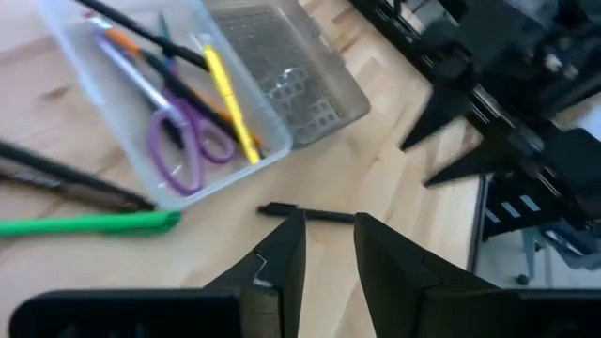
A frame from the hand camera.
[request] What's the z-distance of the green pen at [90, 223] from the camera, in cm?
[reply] 21.0 centimetres
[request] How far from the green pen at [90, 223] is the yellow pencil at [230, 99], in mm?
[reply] 156 millimetres
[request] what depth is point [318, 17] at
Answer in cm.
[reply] 48.1 centimetres
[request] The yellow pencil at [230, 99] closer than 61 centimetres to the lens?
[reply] Yep
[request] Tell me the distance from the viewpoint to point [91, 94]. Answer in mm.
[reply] 253 millimetres
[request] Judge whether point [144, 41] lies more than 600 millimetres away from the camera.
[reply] Nope
